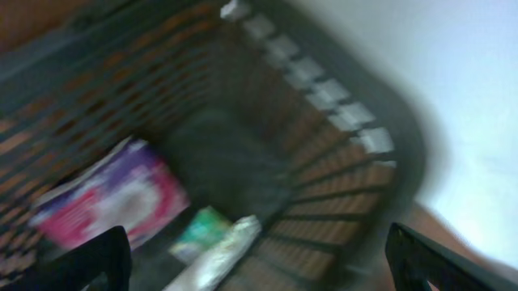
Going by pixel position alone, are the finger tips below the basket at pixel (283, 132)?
yes
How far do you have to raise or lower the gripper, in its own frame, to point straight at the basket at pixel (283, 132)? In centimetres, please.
down 8.3
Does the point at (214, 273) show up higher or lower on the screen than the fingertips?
lower
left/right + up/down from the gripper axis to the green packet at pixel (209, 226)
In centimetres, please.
left 7.3, then down 20.0
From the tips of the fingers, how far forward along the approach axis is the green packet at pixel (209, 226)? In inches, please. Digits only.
8.6
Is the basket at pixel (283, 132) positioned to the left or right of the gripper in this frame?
right
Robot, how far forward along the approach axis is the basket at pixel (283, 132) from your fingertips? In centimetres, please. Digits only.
28.9
